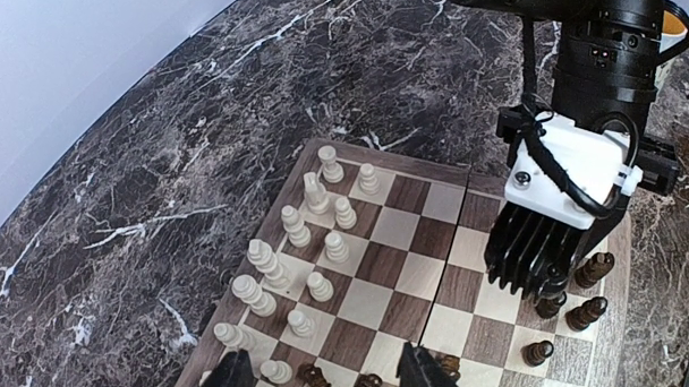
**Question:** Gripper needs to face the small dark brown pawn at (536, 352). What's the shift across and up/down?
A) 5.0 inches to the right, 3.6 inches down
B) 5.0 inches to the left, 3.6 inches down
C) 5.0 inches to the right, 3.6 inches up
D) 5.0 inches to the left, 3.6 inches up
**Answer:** A) 5.0 inches to the right, 3.6 inches down

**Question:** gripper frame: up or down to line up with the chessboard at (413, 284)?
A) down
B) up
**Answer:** A) down

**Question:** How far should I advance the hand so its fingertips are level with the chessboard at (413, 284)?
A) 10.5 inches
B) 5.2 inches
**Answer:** B) 5.2 inches

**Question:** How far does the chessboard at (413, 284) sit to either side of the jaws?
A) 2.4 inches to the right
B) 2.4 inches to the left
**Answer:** A) 2.4 inches to the right

